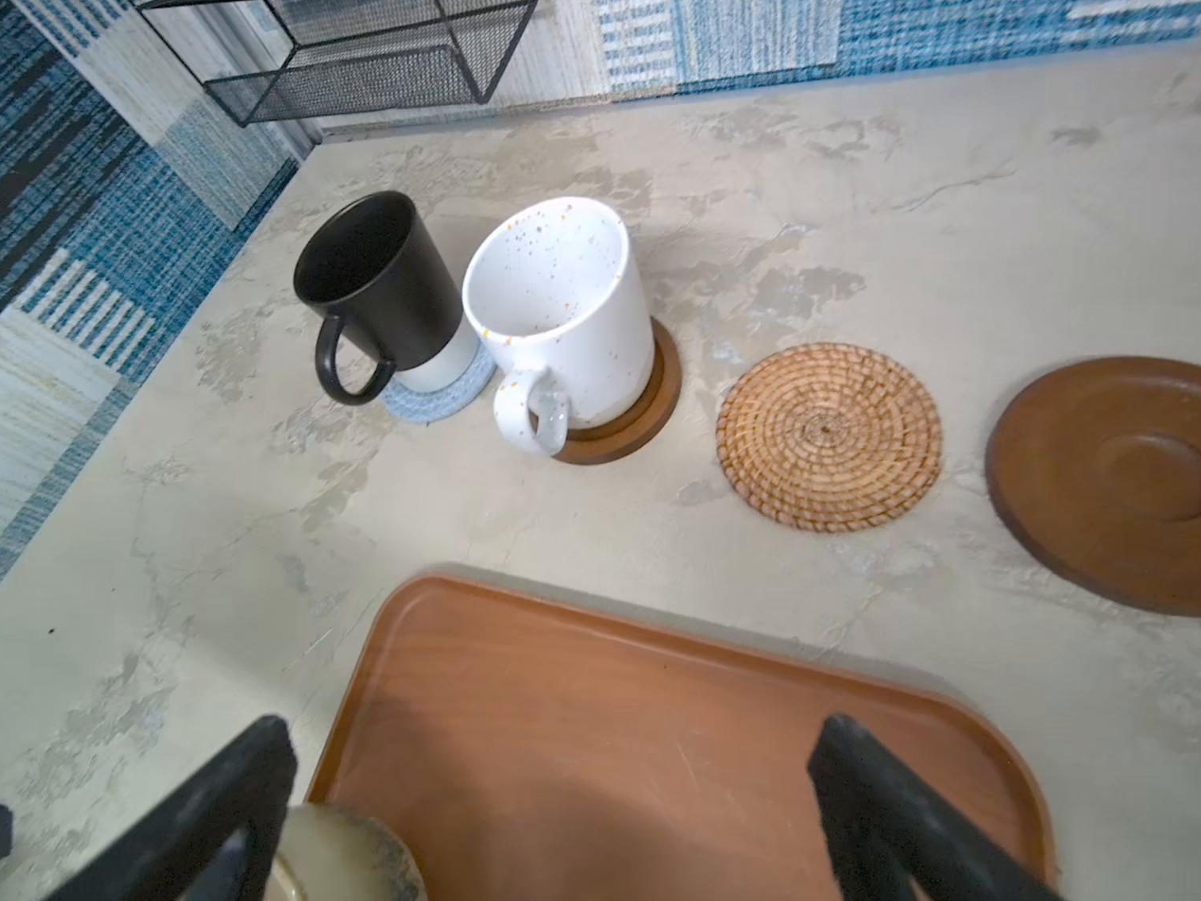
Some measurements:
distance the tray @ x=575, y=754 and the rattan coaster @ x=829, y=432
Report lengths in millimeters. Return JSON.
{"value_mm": 200}
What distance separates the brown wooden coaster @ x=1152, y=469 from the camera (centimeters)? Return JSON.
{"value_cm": 22.8}
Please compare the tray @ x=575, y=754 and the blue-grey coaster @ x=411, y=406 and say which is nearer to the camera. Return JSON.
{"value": "tray"}
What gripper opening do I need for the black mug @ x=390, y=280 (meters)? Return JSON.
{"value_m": 0.078}
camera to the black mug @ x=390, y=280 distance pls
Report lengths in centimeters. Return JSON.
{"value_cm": 30.9}
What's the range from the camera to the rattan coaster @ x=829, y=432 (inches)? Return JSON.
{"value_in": 11.2}
